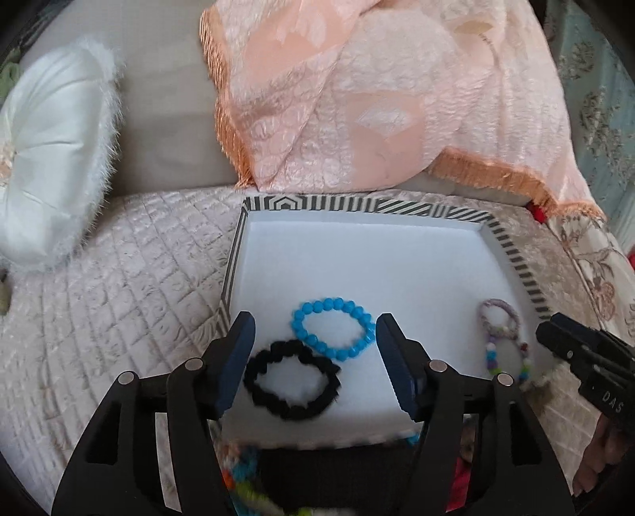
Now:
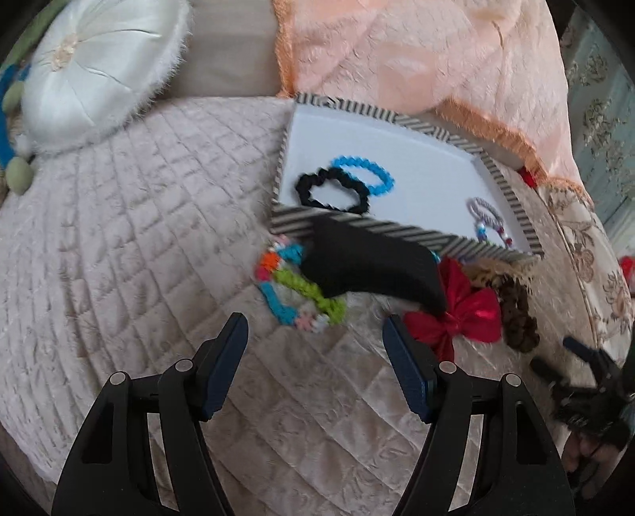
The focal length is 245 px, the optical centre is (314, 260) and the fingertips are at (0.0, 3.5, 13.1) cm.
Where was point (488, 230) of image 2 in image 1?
[500, 345]
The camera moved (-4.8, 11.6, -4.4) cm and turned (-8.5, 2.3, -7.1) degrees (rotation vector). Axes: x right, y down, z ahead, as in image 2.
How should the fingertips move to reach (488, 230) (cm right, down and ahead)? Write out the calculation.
In image 1: (500, 345)
Lens distortion: too large to triangulate
Estimated depth: about 25.1 cm
Right of the camera: about 22.1 cm
Down from the camera: about -3.9 cm
From the fingertips = (right, down, depth) - fingertips = (22.1, -3.9, 25.1) - (0.0, 3.5, 13.1) = (22.1, -7.4, 12.0) cm
Between the fingers? no
